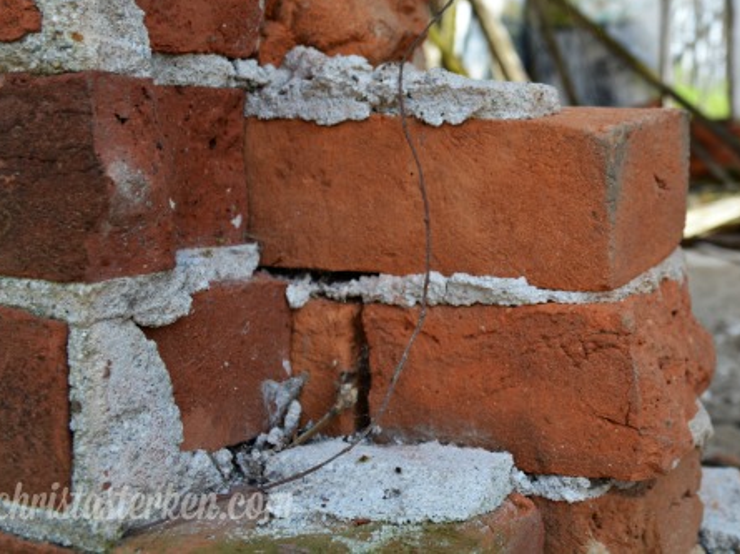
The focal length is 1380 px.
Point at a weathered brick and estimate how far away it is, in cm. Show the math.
Position in the image: (474, 195)
Opposite edges: (251, 195), (684, 195)
Size in pixels = 684 - 251 = 433 px
True size ≈ 19.5 cm
Distance = focal length × true size / size in pixels = 1380 × 19.5 / 433 = 62.1 cm
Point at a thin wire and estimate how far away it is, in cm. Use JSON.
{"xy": [406, 127], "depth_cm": 62.3}
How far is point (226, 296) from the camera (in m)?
0.61
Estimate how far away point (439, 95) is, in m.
0.62
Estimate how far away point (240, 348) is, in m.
0.62
